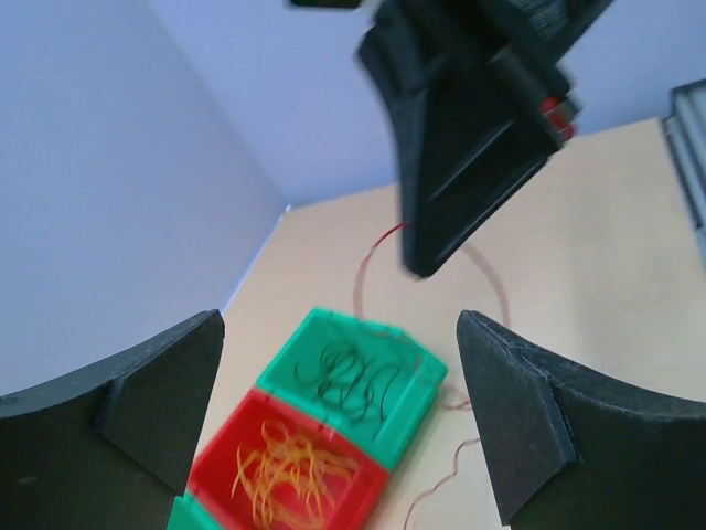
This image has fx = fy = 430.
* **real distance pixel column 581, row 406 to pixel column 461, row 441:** 38.2 cm
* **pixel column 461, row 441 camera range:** 41.9 cm
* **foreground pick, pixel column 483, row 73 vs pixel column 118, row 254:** pixel column 483, row 73
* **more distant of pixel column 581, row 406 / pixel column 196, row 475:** pixel column 196, row 475
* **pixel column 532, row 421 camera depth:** 9.0 cm
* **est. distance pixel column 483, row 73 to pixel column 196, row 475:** 45.2 cm
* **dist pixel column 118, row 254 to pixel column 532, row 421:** 68.8 cm
